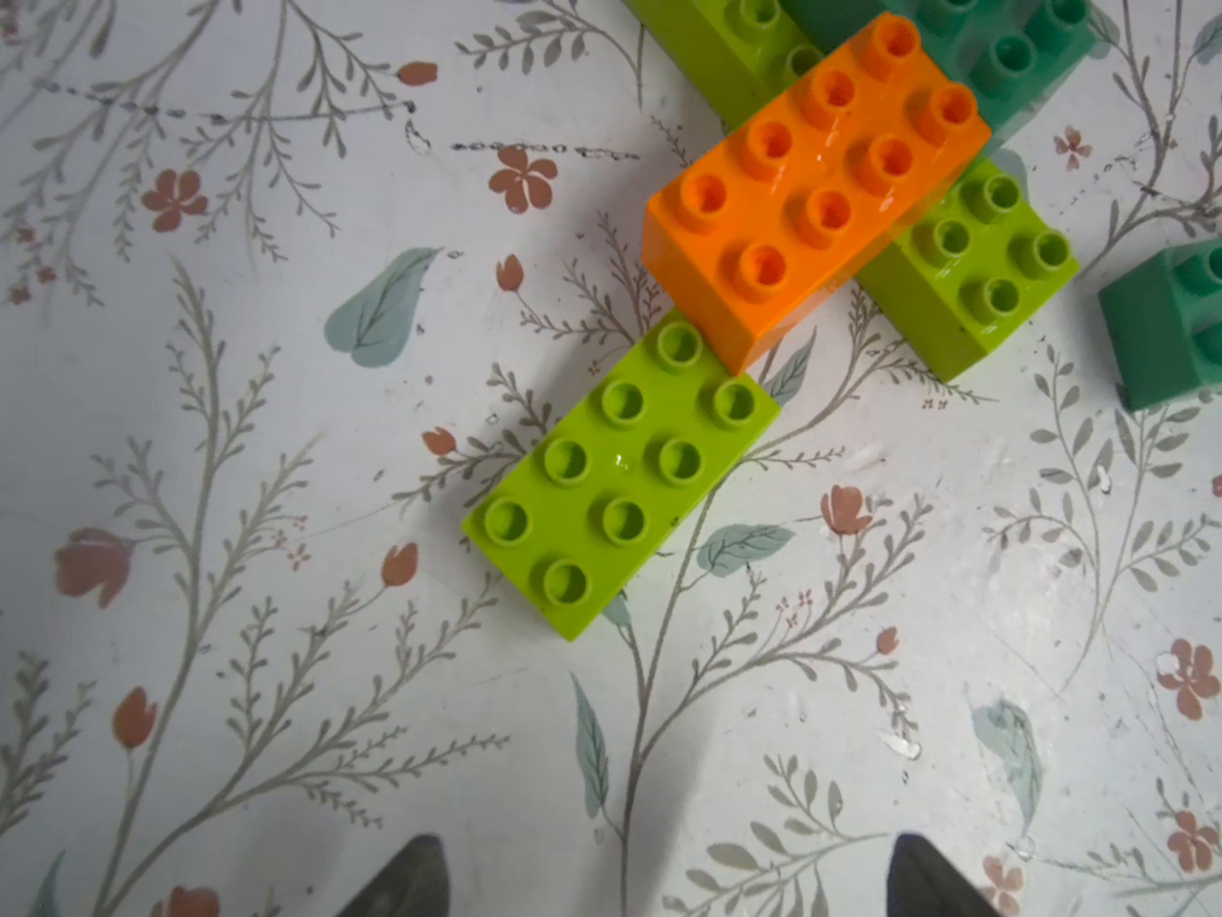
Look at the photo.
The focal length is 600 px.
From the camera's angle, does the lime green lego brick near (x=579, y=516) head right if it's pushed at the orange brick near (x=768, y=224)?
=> yes
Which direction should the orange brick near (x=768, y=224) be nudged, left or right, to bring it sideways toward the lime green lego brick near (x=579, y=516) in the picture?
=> left
